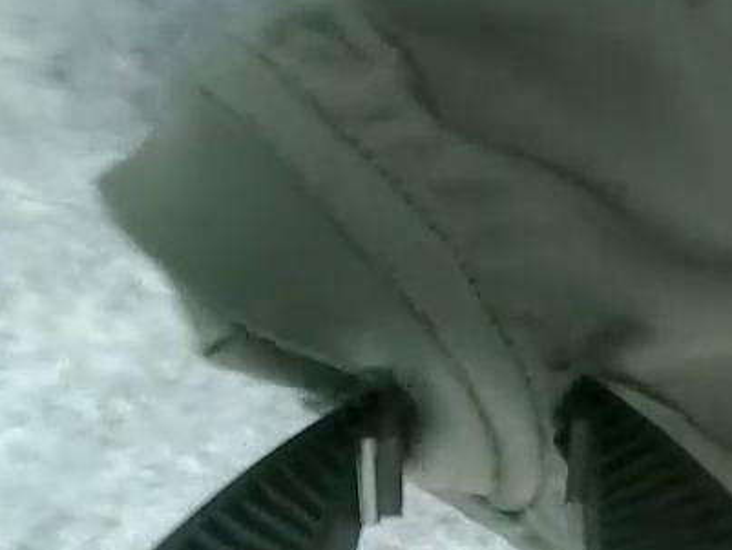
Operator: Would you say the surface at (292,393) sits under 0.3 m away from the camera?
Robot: yes
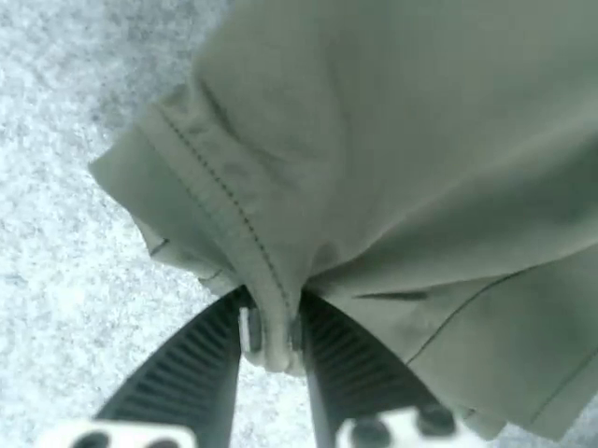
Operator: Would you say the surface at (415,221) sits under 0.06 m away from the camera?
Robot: no
